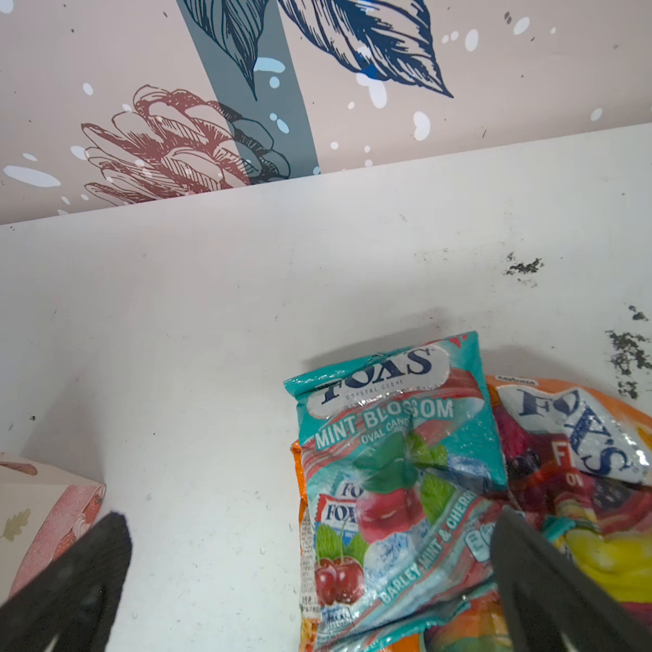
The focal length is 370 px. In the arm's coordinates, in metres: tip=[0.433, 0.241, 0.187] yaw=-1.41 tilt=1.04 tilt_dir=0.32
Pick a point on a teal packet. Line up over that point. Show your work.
Teal packet: at (396, 446)
Spot straight below the gripper: (363, 543)
Error right in the image ≈ 0.020 m
Error up in the image ≈ 0.043 m
Image right, in the arm's axes = (cos(yaw), sin(yaw)) = (cos(-1.41), sin(-1.41)) = (0.160, -0.987)
Image up, in the arm's axes = (-sin(yaw), cos(yaw)) = (0.987, 0.160)
Move = error right × image right + error up × image up = 0.020 × (0.160, -0.987) + 0.043 × (0.987, 0.160) = (0.046, -0.013) m
Target = tip + move = (0.433, 0.241) + (0.046, -0.013) = (0.479, 0.228) m
Distance to move = √(0.046² + (-0.013)²) = 0.048 m
Lined up before the move (within 0.02 m)? 0.048 ≥ 0.02, so no
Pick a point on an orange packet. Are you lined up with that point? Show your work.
Orange packet: at (615, 451)
Spot straight below the gripper: (363, 543)
Error right in the image ≈ 0.130 m
Error up in the image ≈ 0.037 m
Image right, in the arm's axes = (cos(yaw), sin(yaw)) = (cos(-1.41), sin(-1.41)) = (0.160, -0.987)
Image up, in the arm's axes = (-sin(yaw), cos(yaw)) = (0.987, 0.160)
Move = error right × image right + error up × image up = 0.130 × (0.160, -0.987) + 0.037 × (0.987, 0.160) = (0.057, -0.122) m
Target = tip + move = (0.433, 0.241) + (0.057, -0.122) = (0.490, 0.119) m
Distance to move = √(0.057² + (-0.122)²) = 0.135 m
Lined up (within 0.02 m)? 0.135 ≥ 0.02, so no
